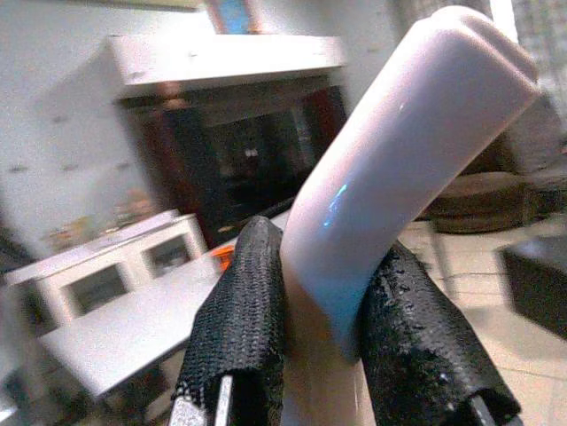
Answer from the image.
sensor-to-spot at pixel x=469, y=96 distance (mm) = 61
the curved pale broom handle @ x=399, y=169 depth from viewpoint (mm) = 65
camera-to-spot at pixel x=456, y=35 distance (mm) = 61
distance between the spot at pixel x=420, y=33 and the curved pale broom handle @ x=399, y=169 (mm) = 25
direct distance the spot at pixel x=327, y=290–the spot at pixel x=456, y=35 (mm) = 51
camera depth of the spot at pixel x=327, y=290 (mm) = 70
